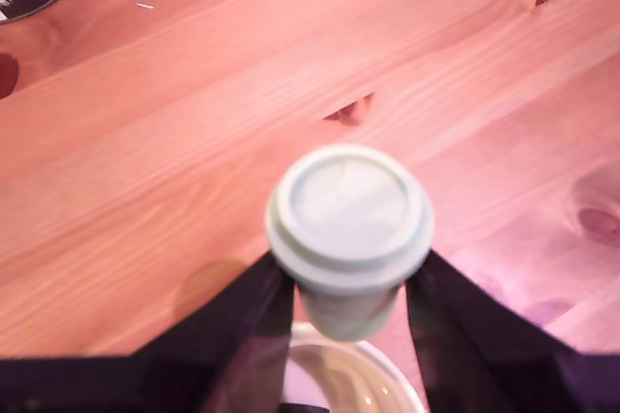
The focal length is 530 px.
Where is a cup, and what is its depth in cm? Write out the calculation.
Position in the image: (349, 224)
Opposite edges: (272, 193), (408, 277)
Size in the image = √((408 - 272)² + (277 - 193)²) = 160 px
Physical size ≈ 3.0 cm
Depth = focal length · physical size / size in the image = 530 · 3.0 / 160 = 9.9 cm
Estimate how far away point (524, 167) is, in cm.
26.7
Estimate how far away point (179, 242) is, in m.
0.25
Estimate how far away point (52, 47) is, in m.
0.29
